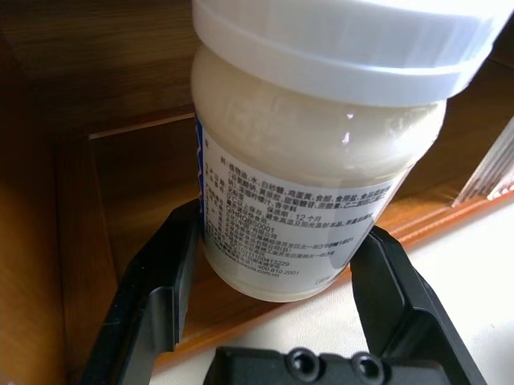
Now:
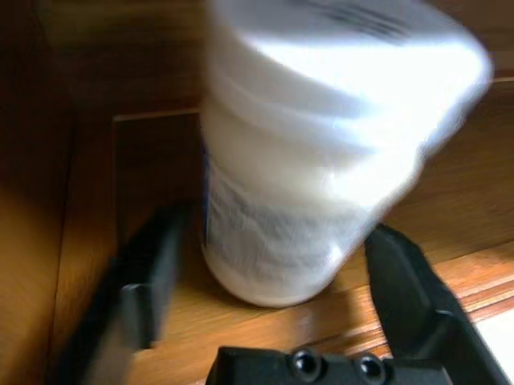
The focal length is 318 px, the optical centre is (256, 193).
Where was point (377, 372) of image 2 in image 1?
on the gripper
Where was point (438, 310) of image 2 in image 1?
on the gripper
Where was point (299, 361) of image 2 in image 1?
on the gripper
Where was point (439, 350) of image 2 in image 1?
on the gripper
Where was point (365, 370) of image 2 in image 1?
on the gripper
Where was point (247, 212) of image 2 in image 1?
moved
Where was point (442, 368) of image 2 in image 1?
on the gripper
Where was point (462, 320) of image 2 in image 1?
on the gripper
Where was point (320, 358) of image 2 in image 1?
on the gripper
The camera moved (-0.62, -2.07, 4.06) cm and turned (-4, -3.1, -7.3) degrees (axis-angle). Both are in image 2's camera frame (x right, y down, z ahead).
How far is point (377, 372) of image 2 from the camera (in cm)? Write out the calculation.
Same point in image 1: it moves with the camera, so can't triangulate
Depth ≈ 6.3 cm
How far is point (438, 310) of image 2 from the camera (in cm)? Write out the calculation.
Same point in image 1: it moves with the camera, so can't triangulate
Depth ≈ 7.4 cm
